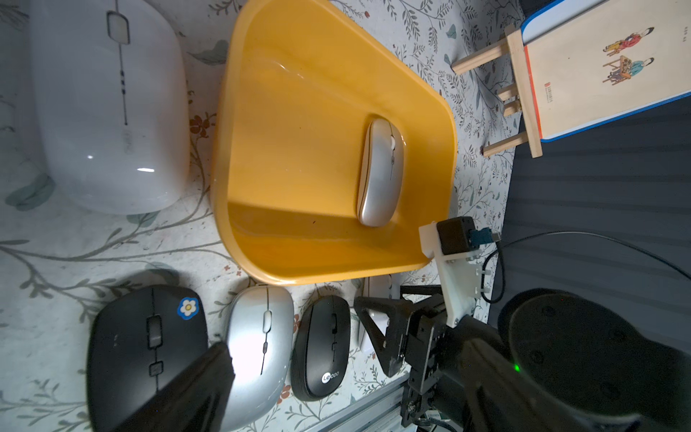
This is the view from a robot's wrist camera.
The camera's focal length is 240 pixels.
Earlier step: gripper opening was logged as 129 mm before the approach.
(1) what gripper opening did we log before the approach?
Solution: The logged gripper opening was 129 mm.
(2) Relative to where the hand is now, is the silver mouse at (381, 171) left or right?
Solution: Right.
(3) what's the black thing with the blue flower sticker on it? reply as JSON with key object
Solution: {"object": "computer mouse"}
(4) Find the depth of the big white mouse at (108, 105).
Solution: Approximately 113mm.
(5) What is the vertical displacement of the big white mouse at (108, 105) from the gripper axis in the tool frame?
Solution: Up by 80mm.
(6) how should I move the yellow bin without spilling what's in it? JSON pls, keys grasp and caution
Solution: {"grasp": "pinch the rim firmly from the side", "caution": "keep it level and move slowly so the item inside doesn't slide"}
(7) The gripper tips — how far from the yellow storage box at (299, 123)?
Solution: Approximately 170mm.
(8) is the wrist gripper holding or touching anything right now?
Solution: nothing, looks empty
